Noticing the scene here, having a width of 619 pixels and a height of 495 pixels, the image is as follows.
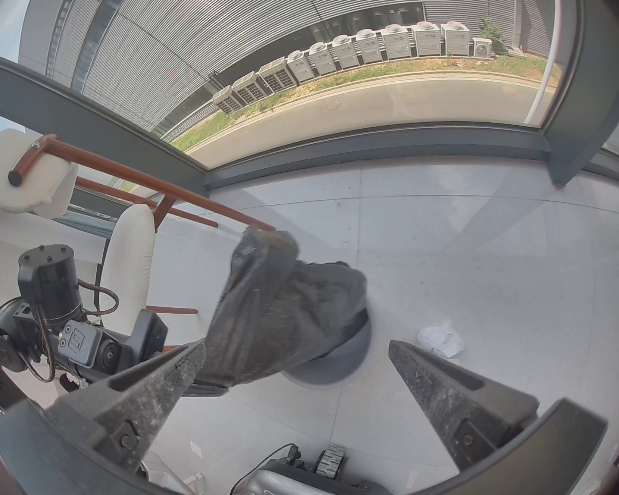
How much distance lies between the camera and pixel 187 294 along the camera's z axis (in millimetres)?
868

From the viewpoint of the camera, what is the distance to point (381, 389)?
1.474 ft

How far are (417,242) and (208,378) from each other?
21.57 inches

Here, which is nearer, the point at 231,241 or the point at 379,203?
the point at 379,203

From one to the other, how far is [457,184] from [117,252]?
3.066 feet

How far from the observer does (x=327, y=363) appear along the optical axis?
31.8cm

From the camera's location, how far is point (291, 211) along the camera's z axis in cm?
69.9

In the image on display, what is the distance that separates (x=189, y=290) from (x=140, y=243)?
0.642m

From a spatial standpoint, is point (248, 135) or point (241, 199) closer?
point (248, 135)

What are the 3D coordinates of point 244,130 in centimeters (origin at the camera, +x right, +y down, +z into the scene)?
(-23.4, -43.6, 63.3)

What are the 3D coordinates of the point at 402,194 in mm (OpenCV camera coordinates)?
(279, -157, 546)

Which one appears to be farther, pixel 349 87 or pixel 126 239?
pixel 349 87

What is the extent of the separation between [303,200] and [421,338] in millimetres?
563

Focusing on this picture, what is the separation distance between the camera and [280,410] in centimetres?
54.4

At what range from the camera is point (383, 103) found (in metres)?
0.466

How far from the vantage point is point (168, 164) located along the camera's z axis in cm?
72.0

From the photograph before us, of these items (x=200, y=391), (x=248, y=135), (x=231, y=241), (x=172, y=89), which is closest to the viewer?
(x=200, y=391)

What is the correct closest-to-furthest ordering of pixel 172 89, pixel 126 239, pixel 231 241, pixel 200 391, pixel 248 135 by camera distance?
1. pixel 200 391
2. pixel 126 239
3. pixel 172 89
4. pixel 248 135
5. pixel 231 241

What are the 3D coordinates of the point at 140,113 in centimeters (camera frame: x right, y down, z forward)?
(-63.0, -51.6, 48.5)

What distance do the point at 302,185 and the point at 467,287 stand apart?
0.617 meters

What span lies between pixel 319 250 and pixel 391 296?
0.846ft

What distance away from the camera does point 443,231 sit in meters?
0.476

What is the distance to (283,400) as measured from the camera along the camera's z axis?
1.807 feet
